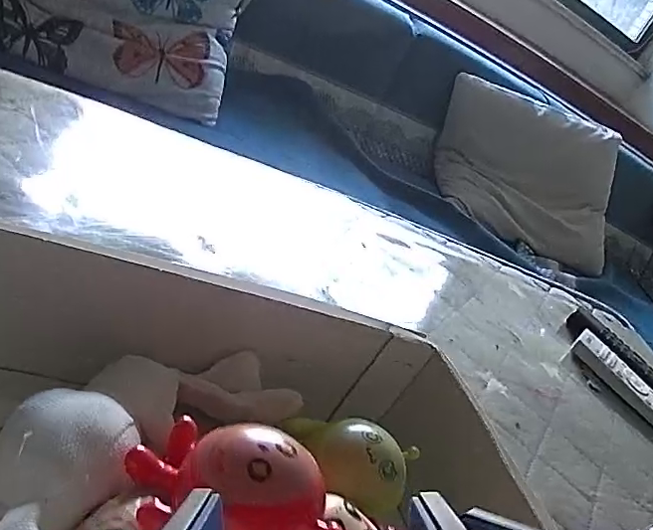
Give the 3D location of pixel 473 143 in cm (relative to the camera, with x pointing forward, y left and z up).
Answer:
(207.2, -41.7, 34.9)

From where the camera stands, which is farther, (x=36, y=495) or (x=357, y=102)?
(x=357, y=102)

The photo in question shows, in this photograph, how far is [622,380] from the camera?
0.644 meters

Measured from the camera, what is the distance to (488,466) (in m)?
0.324

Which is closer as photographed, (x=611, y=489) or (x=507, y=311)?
(x=611, y=489)

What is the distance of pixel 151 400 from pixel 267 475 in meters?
0.081

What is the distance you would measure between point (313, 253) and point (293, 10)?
4.823 ft

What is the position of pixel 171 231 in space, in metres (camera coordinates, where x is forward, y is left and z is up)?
(0.472, 0.100, 0.022)

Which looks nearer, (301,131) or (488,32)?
(301,131)

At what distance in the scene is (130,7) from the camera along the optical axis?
4.872ft

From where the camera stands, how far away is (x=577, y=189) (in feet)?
6.934

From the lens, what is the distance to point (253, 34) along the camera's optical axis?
186.3 cm

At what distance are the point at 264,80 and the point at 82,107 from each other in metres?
1.400

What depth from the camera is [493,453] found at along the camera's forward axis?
1.062 feet

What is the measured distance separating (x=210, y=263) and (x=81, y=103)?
0.197 metres

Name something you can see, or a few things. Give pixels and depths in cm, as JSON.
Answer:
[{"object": "red round toy", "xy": [260, 492], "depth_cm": 21.2}, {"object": "green-yellow face toy", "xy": [363, 448], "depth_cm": 30.3}, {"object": "white plush", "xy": [59, 445], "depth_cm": 22.6}]

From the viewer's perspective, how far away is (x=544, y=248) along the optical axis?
6.702 feet

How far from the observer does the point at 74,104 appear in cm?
55.0
